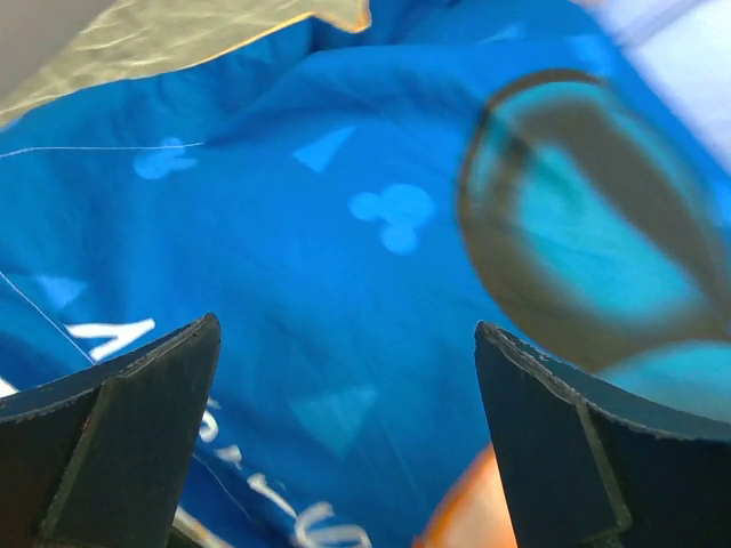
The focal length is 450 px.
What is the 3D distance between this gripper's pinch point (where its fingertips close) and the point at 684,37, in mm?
276

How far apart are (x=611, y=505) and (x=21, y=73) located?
0.44 meters

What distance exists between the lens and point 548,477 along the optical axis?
9.0cm

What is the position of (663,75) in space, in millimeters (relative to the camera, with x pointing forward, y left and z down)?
(274, -185, -125)

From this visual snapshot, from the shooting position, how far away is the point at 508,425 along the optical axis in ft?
0.38

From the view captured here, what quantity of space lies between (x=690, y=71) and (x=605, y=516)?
302mm

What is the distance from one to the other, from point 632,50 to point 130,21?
14.34 inches

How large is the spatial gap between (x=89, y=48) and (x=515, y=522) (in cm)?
41.8

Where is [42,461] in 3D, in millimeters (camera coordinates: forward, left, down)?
(69, 50, 29)

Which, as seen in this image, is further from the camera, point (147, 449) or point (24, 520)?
point (147, 449)

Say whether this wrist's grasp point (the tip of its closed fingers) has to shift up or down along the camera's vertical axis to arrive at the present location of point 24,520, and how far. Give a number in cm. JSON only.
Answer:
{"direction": "down", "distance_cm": 2.0}

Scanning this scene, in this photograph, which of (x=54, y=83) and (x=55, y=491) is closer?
(x=55, y=491)

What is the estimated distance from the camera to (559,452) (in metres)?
0.09

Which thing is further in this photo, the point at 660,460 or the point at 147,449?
the point at 147,449

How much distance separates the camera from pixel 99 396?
0.276 feet

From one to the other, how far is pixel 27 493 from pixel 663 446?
90 mm

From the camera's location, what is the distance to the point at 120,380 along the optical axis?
9.1 centimetres

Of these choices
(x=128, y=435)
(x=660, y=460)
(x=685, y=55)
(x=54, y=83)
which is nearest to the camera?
(x=660, y=460)

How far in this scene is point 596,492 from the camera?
7.2 centimetres

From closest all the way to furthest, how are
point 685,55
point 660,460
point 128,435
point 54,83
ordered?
point 660,460 → point 128,435 → point 685,55 → point 54,83

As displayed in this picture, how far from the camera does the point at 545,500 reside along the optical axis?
0.09 metres

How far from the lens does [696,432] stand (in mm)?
61

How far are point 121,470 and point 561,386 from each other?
9.2 cm

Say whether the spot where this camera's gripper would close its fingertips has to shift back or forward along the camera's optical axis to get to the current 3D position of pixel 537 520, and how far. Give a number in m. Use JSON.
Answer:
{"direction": "back", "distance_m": 0.053}

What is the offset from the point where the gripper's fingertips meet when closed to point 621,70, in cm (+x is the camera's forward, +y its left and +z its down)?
(12.6, -16.7, -14.6)

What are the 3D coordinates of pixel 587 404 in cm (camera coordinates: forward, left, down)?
(8.0, -4.0, 2.3)

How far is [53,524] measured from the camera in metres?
0.07
